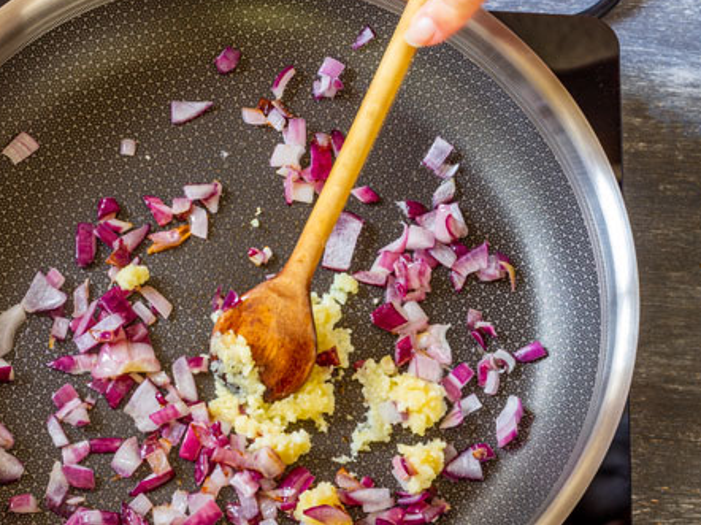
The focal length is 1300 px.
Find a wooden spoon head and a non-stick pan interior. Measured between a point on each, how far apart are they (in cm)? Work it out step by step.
Wooden spoon head: pixel (276, 333), depth ≈ 47.5 cm
Non-stick pan interior: pixel (81, 167), depth ≈ 51.4 cm
Gap in the image plane ≈ 10.1 cm
Depth gap = 51.4 − 47.5 = 3.9 cm
Total distance = √(gap in the image plane² + depth gap²) = √(10.1² + 3.9²) = 10.8 cm
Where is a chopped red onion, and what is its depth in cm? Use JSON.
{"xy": [124, 360], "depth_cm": 49.4}
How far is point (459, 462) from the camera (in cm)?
49.9
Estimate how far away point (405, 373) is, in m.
0.503
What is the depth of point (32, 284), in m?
0.503
